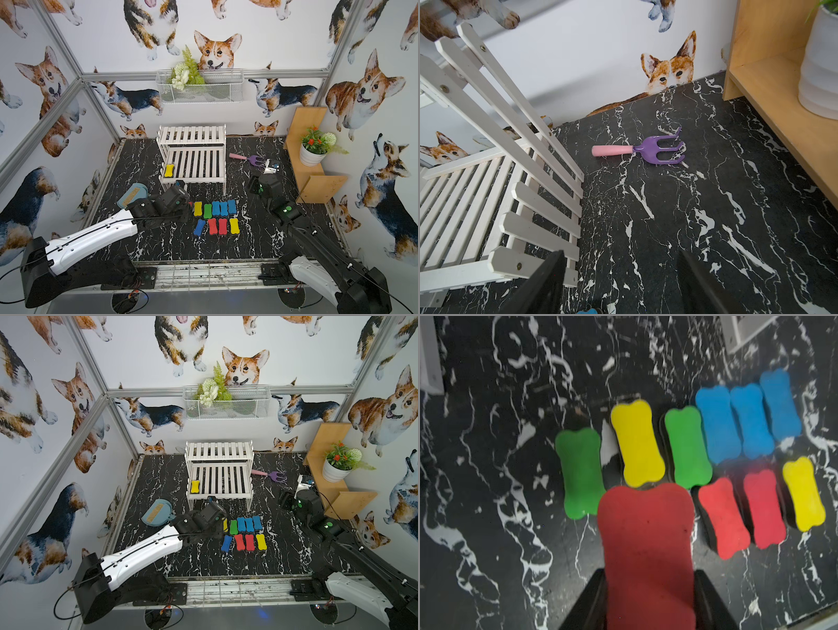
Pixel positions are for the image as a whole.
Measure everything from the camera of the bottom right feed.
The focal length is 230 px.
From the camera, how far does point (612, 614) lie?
3.42 inches

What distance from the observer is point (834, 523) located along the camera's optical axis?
25.9 cm

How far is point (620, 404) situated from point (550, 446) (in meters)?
0.075

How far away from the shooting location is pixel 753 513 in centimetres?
22.4

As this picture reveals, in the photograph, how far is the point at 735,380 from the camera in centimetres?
24.0

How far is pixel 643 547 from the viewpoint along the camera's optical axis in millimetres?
89

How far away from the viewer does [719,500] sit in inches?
8.64

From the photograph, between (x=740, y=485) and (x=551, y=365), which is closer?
(x=551, y=365)

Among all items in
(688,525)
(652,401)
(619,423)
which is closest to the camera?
(688,525)

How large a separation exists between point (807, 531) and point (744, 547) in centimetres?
9.8

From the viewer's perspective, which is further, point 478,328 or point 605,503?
point 478,328

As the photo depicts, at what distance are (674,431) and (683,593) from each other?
0.492 ft

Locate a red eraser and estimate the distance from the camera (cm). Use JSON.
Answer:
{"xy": [646, 534], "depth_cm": 9.0}

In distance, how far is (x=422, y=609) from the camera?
0.699ft

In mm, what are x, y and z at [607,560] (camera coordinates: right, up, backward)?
(-8, -30, -91)

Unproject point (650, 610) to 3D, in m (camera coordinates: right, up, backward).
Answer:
(0.008, -0.044, -0.085)

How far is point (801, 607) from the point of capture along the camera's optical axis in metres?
0.255

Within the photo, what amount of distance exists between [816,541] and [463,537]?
0.357 m
